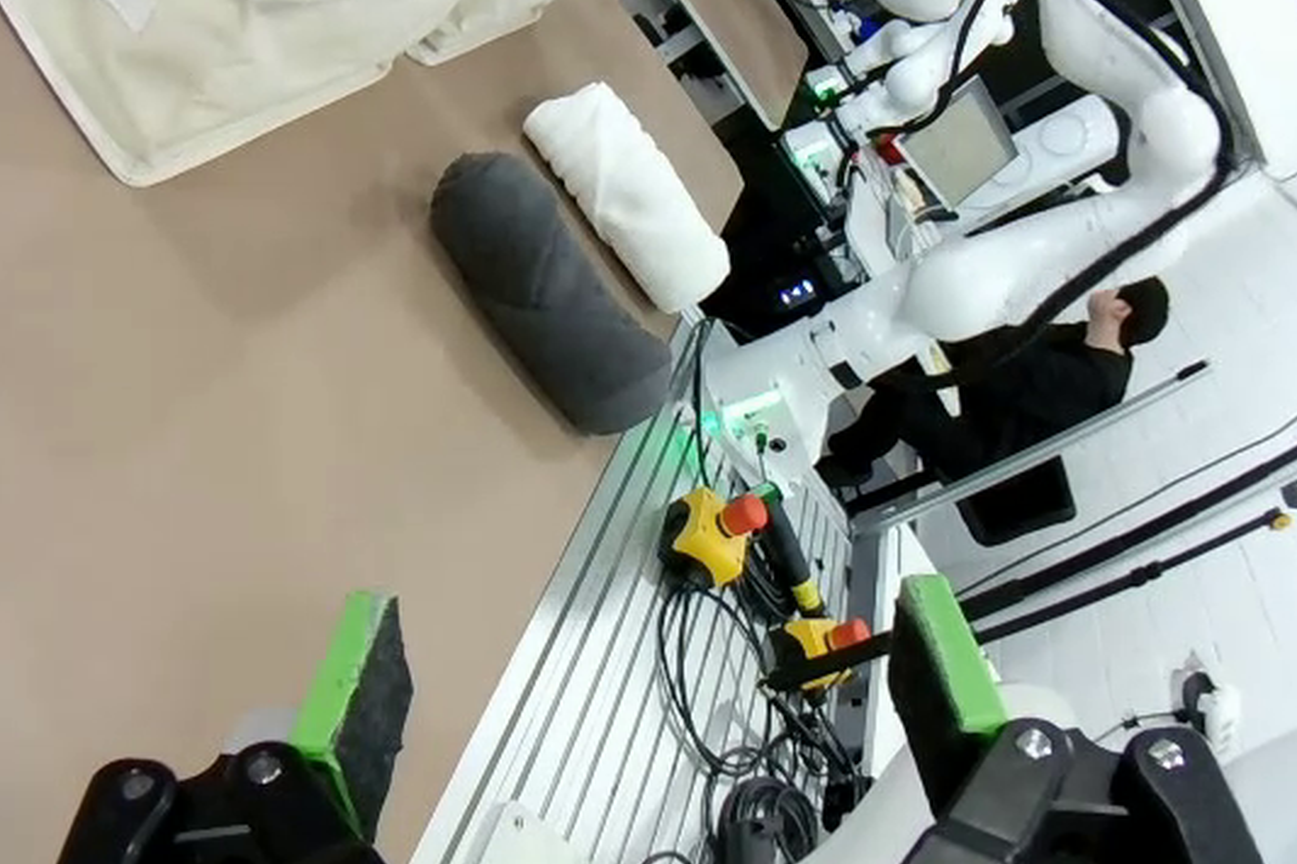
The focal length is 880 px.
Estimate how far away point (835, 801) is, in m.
0.911
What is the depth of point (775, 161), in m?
1.992
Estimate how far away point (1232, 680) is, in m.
2.009
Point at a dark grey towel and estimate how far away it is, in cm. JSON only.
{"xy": [602, 371], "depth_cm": 57.0}
